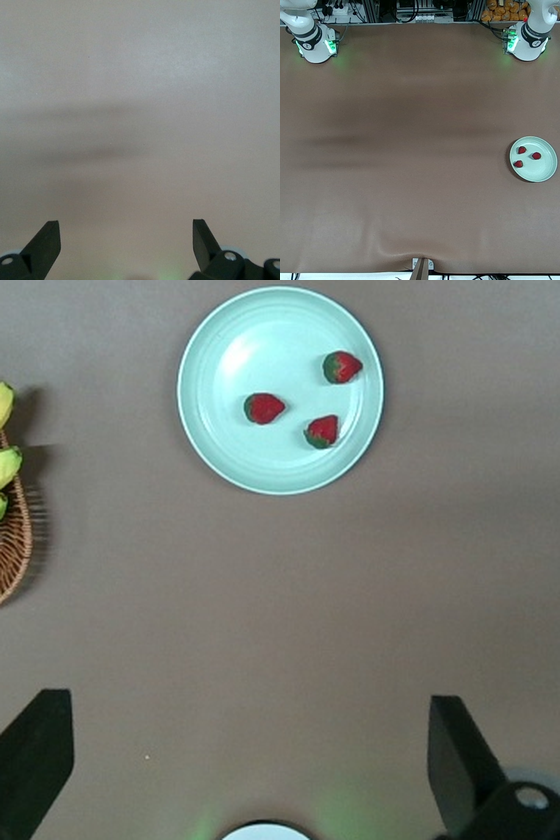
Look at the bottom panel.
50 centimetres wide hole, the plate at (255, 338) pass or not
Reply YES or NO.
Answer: YES
